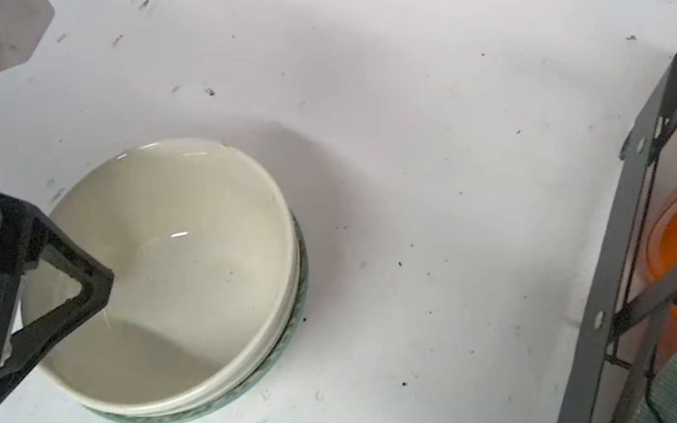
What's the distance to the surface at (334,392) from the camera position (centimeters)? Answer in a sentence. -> The camera is 28.8 centimetres from the surface at (334,392).
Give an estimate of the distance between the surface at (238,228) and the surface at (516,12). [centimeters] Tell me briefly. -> Estimated: 25.4 centimetres.
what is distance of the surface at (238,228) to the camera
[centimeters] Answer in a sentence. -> It's roughly 28.7 centimetres from the lens.
